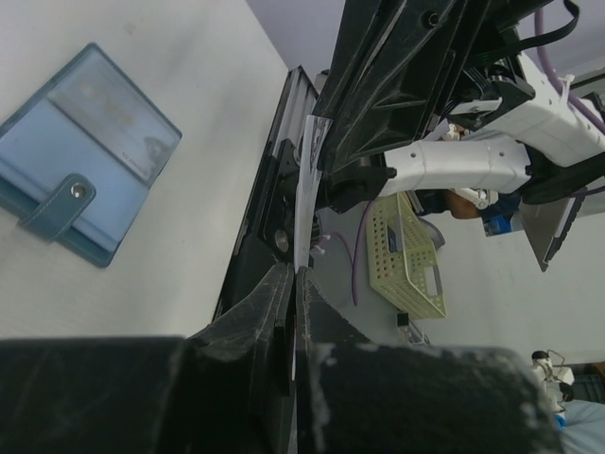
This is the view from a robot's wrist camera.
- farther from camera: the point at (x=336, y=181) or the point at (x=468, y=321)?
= point at (x=468, y=321)
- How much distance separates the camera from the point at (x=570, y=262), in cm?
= 202.1
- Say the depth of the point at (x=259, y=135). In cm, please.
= 51.0
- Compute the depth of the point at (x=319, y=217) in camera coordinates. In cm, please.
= 61.0
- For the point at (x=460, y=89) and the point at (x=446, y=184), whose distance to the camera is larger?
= point at (x=446, y=184)
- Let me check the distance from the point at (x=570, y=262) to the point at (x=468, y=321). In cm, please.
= 63.7
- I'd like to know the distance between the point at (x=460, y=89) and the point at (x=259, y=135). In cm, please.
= 29.6
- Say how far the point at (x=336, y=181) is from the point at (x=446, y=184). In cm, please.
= 14.8
